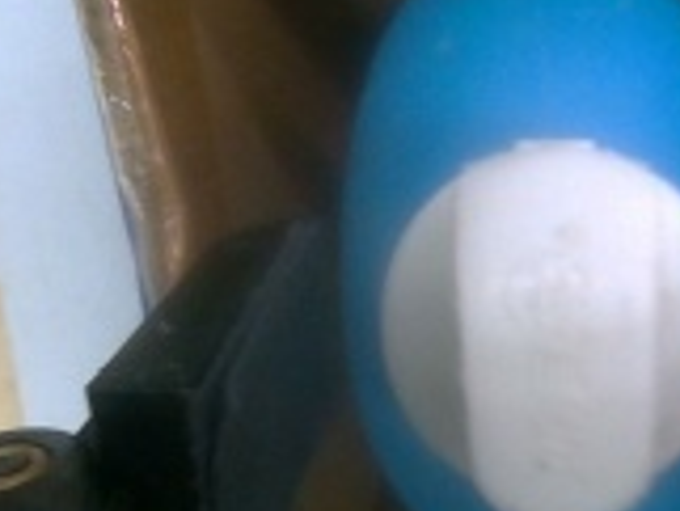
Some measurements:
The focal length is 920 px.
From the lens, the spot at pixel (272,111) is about 0.173 m away.
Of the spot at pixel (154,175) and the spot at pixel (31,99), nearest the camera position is the spot at pixel (154,175).
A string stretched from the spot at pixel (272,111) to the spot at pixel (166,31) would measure 0.039 m.
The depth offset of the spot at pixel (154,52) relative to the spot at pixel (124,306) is -0.182 m.
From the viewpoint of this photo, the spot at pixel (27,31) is 0.317 m away.
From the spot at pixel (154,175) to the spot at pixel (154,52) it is 0.018 m.
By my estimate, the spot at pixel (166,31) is 0.137 m from the camera.
